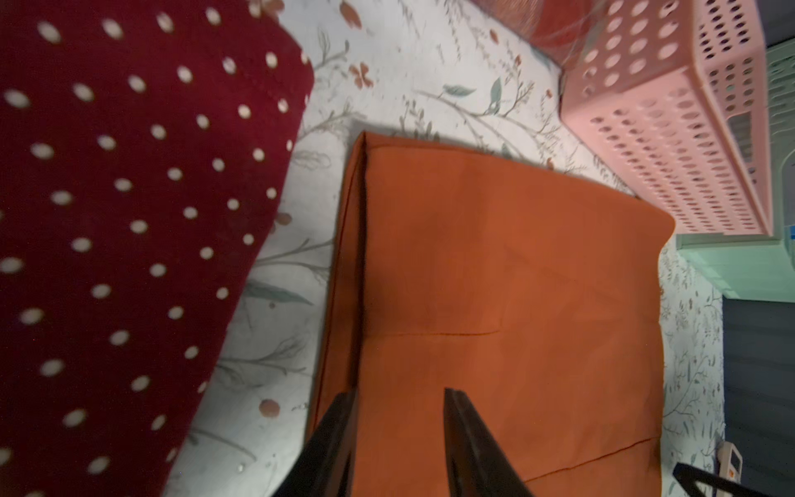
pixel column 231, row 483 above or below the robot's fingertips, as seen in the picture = below
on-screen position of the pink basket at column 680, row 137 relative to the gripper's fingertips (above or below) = above
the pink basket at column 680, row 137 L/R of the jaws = right
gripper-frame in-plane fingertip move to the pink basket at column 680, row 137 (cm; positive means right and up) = 21.9, 6.3
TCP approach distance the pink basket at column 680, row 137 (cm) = 16.4
